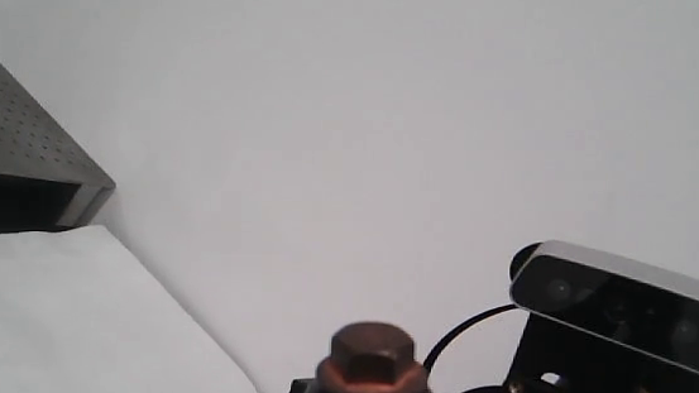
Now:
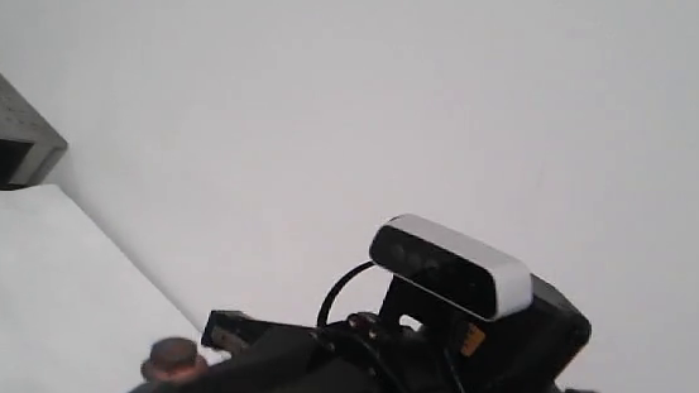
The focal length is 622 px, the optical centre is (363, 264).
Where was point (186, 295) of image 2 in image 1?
[234, 337]
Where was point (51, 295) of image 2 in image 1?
[97, 340]
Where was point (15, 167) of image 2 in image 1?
[63, 209]
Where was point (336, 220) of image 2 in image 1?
[392, 256]
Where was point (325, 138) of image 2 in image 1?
[379, 170]
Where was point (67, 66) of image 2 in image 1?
[116, 106]
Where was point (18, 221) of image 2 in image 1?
[65, 264]
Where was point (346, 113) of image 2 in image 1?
[402, 143]
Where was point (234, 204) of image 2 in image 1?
[284, 241]
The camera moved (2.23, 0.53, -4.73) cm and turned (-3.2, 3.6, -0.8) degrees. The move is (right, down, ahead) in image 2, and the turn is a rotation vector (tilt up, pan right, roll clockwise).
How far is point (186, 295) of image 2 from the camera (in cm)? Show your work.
Match in image 1: (234, 337)
Lens distortion: small
Corrected for the turn = (234, 337) rotated by (3.2, -3.6, 0.8) degrees = (193, 301)
Parallax in x = 193 - 186 = 7 px, too small to triangulate
Estimated depth ~ 84.9 cm
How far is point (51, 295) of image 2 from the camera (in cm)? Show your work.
Match in image 1: (97, 340)
Lens distortion: small
Corrected for the turn = (97, 340) rotated by (3.2, -3.6, 0.8) degrees = (50, 303)
Parallax in y = 303 - 295 = 8 px, too small to triangulate
Estimated depth ~ 68.7 cm
